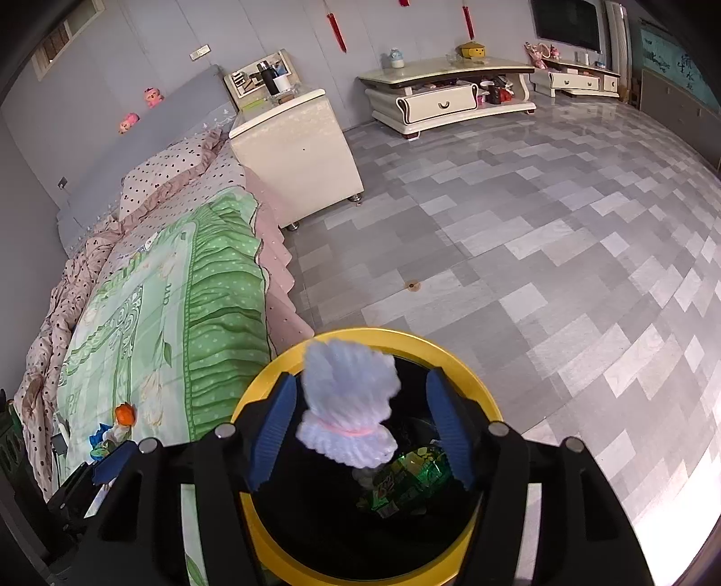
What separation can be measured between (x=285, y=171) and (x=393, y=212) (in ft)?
1.730

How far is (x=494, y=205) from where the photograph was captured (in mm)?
1070

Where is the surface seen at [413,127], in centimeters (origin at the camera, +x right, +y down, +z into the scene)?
(35.2, -118.9, 153.6)

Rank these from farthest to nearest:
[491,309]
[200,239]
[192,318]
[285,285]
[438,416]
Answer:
[285,285], [491,309], [200,239], [192,318], [438,416]

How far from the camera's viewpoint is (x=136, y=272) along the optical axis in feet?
2.186

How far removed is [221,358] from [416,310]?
0.664m

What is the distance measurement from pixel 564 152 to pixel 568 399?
5.049 ft

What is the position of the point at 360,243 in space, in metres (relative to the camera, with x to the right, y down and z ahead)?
(0.001, -0.269, 1.154)

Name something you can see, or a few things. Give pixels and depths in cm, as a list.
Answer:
- green wrapper (406, 478): 34.5 cm

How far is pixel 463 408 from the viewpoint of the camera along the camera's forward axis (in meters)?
0.089

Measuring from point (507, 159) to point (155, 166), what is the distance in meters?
2.110

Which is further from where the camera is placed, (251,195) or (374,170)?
(374,170)

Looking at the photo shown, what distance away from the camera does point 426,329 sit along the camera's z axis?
854 millimetres

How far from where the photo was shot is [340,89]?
1.727 m

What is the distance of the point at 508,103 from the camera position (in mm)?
1504

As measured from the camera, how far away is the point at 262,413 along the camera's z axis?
8.8cm

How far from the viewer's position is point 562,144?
4.039 ft

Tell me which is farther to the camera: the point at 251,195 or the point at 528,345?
the point at 251,195
